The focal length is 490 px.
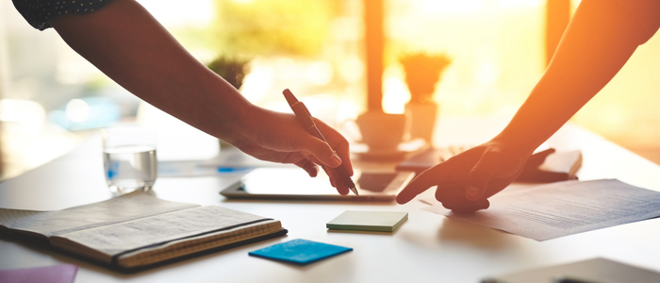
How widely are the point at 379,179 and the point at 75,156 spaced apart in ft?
3.59

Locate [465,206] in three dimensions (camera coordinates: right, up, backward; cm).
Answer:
(22, -11, -80)

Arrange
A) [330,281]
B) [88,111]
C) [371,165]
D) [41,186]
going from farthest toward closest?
[88,111] → [371,165] → [41,186] → [330,281]

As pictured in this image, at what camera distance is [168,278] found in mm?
552

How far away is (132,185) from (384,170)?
607 mm

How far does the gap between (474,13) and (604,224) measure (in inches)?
132

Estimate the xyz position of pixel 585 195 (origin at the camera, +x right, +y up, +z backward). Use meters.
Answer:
(0.46, -0.10, -0.88)

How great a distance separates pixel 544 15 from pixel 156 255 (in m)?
3.46

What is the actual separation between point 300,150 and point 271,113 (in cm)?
9

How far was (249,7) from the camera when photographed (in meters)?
4.20

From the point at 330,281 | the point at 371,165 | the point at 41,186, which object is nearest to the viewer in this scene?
the point at 330,281

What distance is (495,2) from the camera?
375 cm

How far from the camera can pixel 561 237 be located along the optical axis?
662 mm

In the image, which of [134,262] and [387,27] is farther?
[387,27]

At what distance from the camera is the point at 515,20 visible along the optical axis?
365 centimetres

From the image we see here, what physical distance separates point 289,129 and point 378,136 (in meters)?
0.61

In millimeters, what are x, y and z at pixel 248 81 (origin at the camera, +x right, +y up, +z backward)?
(-284, 209, -1714)

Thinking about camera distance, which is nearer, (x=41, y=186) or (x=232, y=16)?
(x=41, y=186)

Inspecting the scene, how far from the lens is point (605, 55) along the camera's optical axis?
840 millimetres

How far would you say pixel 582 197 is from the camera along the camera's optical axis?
0.87m

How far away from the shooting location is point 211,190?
1.07 metres

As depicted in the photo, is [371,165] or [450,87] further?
[450,87]

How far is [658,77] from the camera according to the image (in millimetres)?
3107
